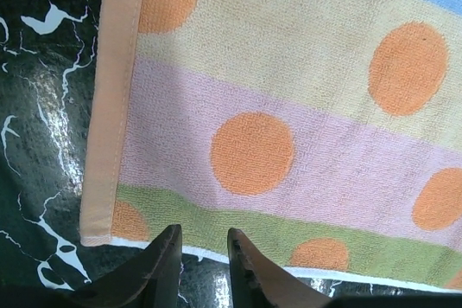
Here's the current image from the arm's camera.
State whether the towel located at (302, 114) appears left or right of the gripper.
right
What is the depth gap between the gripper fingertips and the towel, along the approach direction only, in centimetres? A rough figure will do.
6
